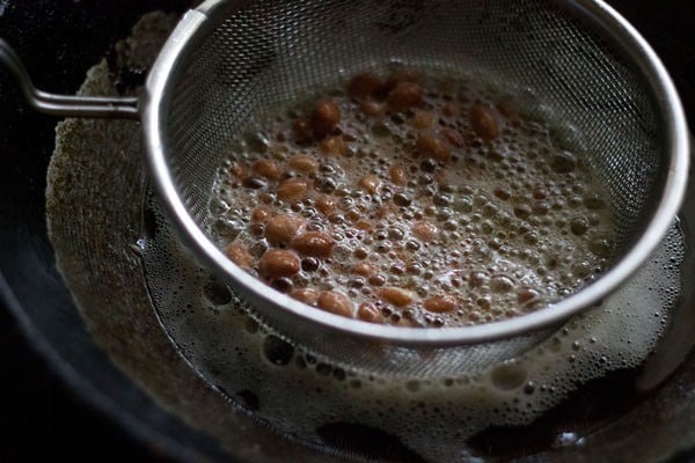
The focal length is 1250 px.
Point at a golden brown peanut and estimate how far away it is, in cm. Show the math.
Position in the image: (314, 244)
Opposite edges: (291, 242), (334, 245)
Size in the image = sqrt((334 - 291)**2 + (245 - 242)**2) = 43 px
Physical size ~ 1.4 cm
Depth = focal length * physical size / size in the image = 1250 * 1.4 / 43 = 40.7 cm
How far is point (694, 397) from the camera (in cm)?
38.7
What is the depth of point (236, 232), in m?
0.42
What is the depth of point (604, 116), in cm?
44.2
